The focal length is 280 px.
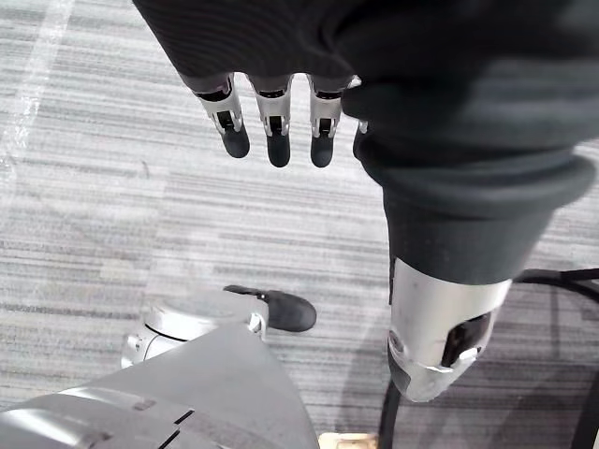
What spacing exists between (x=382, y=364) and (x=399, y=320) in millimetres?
514

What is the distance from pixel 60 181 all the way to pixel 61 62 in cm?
27.6

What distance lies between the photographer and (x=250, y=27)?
0.229ft

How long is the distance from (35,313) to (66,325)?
0.196 feet

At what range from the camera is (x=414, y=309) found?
89 millimetres

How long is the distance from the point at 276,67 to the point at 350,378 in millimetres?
561

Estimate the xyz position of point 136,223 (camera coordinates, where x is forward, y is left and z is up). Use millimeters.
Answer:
(551, 333, 19)

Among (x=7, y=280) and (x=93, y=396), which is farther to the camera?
(x=7, y=280)

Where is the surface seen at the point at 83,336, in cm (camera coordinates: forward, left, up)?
(49.9, 39.5, -18.2)

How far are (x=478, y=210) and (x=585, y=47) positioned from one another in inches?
1.22

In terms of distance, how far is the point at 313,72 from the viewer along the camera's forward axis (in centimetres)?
9.0

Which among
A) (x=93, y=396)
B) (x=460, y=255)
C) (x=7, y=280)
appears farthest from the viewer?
(x=7, y=280)

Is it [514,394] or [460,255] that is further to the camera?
[514,394]

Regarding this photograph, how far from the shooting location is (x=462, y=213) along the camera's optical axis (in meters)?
0.06

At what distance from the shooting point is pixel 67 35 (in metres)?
0.62

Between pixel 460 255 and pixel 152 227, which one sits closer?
pixel 460 255

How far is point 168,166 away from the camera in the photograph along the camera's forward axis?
1.910ft

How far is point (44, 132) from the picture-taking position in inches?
22.35

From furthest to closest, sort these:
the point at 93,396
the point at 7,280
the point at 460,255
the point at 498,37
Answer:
1. the point at 7,280
2. the point at 93,396
3. the point at 460,255
4. the point at 498,37

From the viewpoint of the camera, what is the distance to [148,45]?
0.63 meters

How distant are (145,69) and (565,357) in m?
1.08

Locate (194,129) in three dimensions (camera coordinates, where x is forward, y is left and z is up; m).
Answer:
(0.605, 0.243, 0.221)

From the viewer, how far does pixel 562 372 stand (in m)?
0.58
